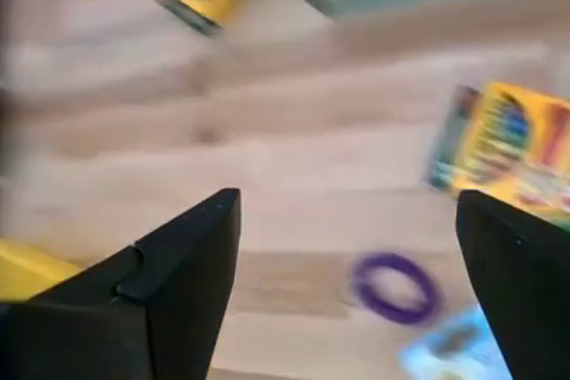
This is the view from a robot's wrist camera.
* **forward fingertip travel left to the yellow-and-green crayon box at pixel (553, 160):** 14 centimeters
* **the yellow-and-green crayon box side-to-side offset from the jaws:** Right by 13 centimeters
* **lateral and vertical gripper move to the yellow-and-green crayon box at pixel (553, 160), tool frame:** Right by 13 centimeters and down by 5 centimeters
